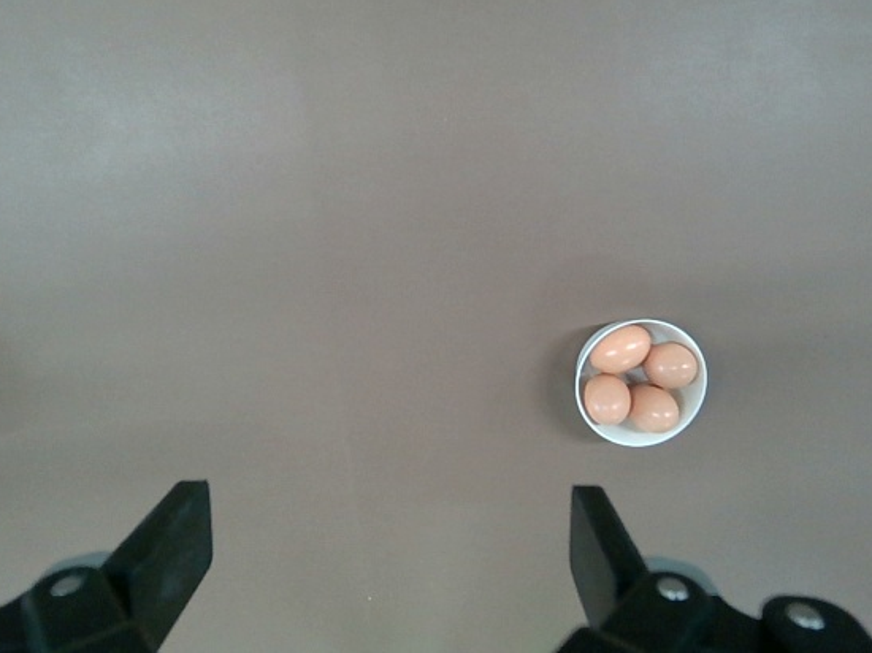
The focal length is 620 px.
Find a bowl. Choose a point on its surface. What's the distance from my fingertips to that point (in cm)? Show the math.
Where the fingertips would meet: pixel (396, 498), depth: about 16.4 cm
Bowl: pixel (625, 435), depth: about 55.6 cm
Ahead = object depth - fingertip depth = 55.6 - 16.4 = 39.2 cm
Right of the fingertips: about 18.2 cm
Down from the fingertips: about 8.6 cm
Straight-line distance = sqrt(ahead^2 + right^2 + down^2) = sqrt(39.2^2 + 18.2^2 + 8.6^2) = 44.1 cm
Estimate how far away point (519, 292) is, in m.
0.575
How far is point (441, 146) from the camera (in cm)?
55.4
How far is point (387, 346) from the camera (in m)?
0.582
